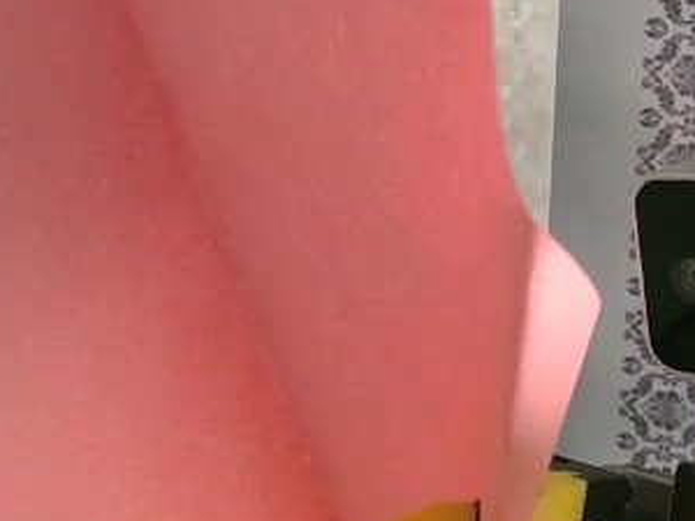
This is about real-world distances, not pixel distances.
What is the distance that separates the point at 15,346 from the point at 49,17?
0.211 feet

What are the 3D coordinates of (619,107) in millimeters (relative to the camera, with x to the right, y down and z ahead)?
(184, -103, 596)

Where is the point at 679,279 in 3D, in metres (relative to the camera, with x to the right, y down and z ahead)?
(0.064, 0.004, 0.168)

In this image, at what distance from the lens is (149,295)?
206 mm

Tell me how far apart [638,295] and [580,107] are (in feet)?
0.451

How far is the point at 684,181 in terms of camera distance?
164 millimetres

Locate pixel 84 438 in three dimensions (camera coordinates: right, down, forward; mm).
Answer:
(-53, 37, 199)

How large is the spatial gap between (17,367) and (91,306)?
0.019 m

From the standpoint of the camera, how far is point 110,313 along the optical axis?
0.201 metres

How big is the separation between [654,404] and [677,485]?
482 mm

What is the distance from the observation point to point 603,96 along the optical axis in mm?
599

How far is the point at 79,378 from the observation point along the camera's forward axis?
197 mm

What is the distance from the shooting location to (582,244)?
2.063 feet

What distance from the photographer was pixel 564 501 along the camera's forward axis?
0.168 meters

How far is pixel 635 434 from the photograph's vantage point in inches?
25.38

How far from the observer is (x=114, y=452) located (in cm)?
20.3
